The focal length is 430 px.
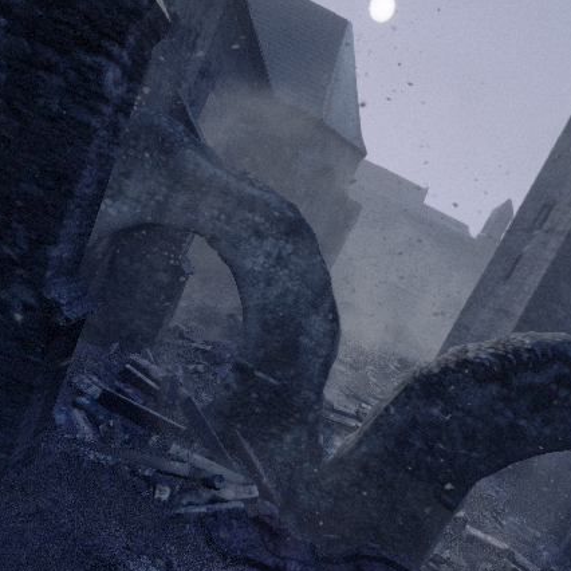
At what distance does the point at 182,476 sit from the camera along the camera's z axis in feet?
17.2

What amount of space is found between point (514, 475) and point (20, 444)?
39.1ft

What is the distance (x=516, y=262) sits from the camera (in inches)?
487

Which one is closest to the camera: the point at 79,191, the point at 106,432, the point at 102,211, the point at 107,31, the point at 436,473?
the point at 107,31

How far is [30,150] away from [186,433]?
446 centimetres

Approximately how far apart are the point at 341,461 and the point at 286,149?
13308 mm

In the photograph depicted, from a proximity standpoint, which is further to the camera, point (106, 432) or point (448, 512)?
point (106, 432)

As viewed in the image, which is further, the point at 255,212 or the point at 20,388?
the point at 255,212

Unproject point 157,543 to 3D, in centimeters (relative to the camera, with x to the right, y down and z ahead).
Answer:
(-136, 276, 451)

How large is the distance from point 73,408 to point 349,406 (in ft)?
22.6

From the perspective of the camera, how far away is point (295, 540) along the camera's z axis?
518 centimetres

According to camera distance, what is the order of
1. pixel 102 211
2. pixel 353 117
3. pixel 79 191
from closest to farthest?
pixel 79 191 → pixel 102 211 → pixel 353 117

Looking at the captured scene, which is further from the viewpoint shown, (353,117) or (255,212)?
(353,117)

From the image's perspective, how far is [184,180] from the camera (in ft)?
21.2

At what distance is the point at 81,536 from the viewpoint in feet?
12.7

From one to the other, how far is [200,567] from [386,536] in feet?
8.33

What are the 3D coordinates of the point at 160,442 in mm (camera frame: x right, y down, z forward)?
(-1703, 2150, 5793)

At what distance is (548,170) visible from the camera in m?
13.1

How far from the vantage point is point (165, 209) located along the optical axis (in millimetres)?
6501

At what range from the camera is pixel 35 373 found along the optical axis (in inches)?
156

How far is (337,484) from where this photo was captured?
5492 mm

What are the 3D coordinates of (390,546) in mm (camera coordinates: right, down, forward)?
(1369, 3400, 5467)

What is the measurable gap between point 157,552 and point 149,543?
0.19 metres
